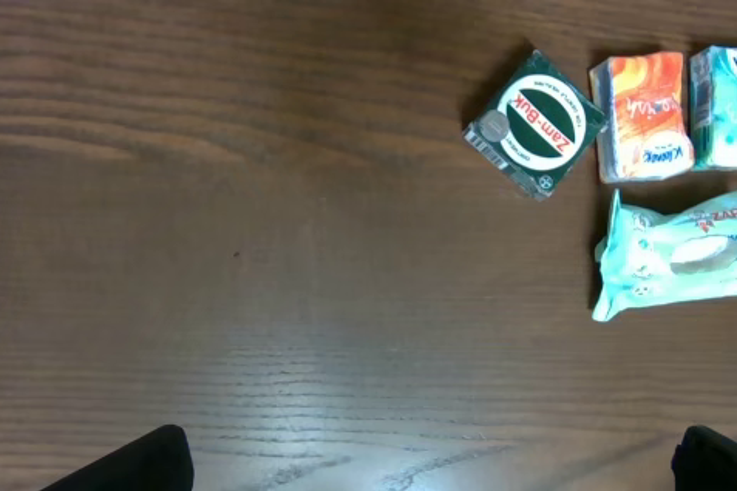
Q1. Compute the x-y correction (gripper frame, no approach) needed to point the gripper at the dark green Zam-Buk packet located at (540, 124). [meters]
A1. Right: 0.066 meters, up: 0.024 meters.

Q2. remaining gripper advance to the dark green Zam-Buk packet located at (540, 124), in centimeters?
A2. Around 23.7 centimeters.

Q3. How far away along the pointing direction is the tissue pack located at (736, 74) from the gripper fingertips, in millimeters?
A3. Around 262 millimeters.

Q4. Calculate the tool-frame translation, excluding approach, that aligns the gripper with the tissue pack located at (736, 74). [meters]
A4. Right: 0.191 meters, up: 0.050 meters.

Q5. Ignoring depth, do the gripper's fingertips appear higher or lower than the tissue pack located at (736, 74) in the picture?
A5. Lower.

